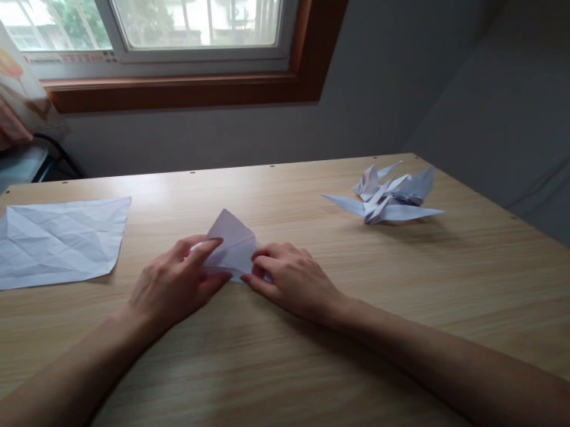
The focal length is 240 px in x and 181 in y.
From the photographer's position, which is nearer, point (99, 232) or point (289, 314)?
point (289, 314)

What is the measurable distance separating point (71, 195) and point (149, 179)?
0.481ft

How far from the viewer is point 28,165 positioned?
61.2 centimetres

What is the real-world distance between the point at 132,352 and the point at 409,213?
1.435 feet

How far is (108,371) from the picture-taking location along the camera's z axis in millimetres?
187

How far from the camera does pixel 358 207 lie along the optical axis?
0.43 m

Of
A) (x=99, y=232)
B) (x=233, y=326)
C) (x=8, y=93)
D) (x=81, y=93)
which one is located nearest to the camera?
(x=233, y=326)

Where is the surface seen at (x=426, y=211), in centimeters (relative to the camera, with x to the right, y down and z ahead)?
(21.7, -0.3, 43.2)

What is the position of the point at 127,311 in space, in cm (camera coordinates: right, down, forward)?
(-16.3, 13.5, 22.5)

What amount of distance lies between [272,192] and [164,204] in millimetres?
207

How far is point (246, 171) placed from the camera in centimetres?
52.1

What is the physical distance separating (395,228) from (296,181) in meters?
0.21

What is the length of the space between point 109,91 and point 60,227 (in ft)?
2.40

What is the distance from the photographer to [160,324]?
0.23 meters

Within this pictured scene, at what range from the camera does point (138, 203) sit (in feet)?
1.35

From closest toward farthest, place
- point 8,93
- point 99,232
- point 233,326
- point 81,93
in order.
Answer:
point 233,326
point 99,232
point 8,93
point 81,93

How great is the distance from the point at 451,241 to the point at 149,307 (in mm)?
439

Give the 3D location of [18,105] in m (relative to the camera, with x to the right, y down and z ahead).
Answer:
(-0.784, -0.428, 0.599)

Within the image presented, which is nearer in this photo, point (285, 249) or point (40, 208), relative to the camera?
point (285, 249)

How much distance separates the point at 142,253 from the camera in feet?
1.09

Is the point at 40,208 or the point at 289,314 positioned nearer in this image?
the point at 289,314

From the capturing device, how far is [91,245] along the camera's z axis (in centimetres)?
31.4

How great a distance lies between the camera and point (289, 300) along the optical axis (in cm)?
27.0
